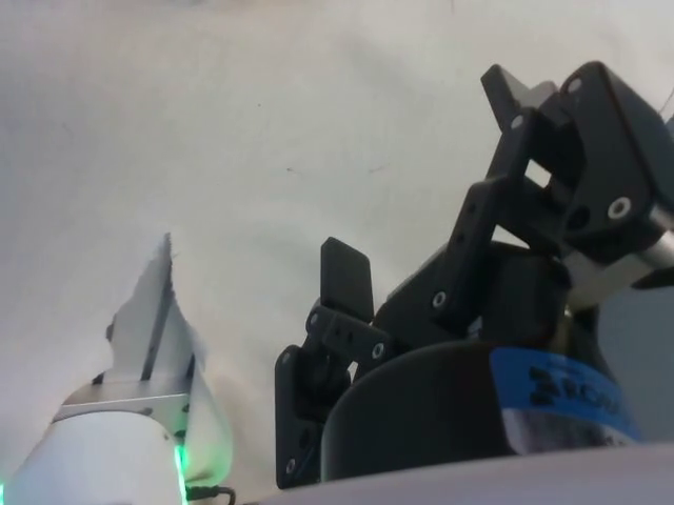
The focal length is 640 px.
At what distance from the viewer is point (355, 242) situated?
54.8 cm

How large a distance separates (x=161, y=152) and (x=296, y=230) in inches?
5.17

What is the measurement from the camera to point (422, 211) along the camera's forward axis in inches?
21.88

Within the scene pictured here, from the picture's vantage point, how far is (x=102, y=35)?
365mm

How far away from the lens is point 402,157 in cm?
50.6

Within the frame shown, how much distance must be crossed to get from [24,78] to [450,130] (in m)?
0.301

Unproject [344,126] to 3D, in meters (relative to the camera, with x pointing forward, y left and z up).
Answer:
(0.467, -0.004, 0.100)

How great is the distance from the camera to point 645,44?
0.525 m

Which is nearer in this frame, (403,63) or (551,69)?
(403,63)

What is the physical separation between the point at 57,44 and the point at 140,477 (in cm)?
34.6

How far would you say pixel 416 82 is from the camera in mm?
465

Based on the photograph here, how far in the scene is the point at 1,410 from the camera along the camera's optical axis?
0.512 meters

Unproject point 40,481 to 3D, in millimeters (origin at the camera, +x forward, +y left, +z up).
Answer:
(510, 236, -172)

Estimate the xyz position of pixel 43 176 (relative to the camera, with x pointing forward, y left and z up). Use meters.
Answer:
(0.406, 0.186, 0.055)

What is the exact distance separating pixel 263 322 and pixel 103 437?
0.162 metres

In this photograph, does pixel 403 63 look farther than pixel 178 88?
Yes

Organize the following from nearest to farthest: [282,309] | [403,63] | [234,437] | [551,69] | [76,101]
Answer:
[76,101]
[403,63]
[551,69]
[282,309]
[234,437]

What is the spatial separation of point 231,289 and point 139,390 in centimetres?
13.0

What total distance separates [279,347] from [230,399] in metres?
0.074

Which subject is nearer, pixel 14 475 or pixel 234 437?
pixel 14 475

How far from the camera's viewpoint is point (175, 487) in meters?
0.564

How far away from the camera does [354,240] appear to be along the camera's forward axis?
546 millimetres

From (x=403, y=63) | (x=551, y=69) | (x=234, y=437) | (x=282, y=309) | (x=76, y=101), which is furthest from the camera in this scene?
(x=234, y=437)
